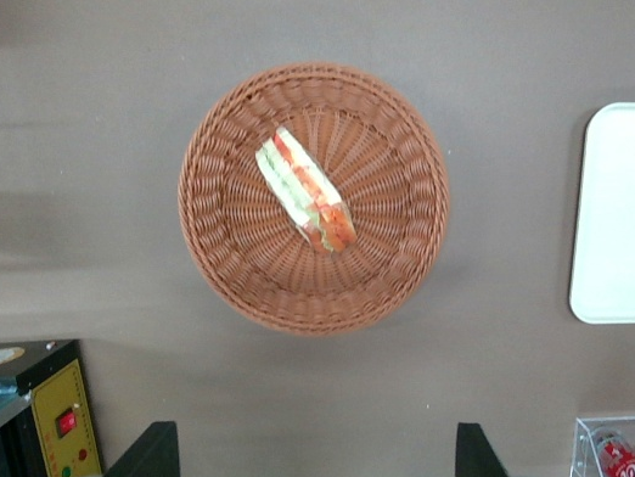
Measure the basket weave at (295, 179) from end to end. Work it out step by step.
Real size ~ 28.9 cm
Endpoints: (218, 102), (409, 293)
Size in the image = sqrt((409 - 218)**2 + (293 - 102)**2) = 270 px
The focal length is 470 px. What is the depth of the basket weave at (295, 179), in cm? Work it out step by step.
Distance from the camera = focal length * real size / size in the image = 470 * 28.9 / 270 = 50.3 cm
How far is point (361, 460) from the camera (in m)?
0.642
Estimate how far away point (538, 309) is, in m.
0.600
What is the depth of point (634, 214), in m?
0.575
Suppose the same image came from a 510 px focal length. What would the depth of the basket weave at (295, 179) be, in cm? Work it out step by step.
Distance from the camera = focal length * real size / size in the image = 510 * 28.9 / 270 = 54.6 cm
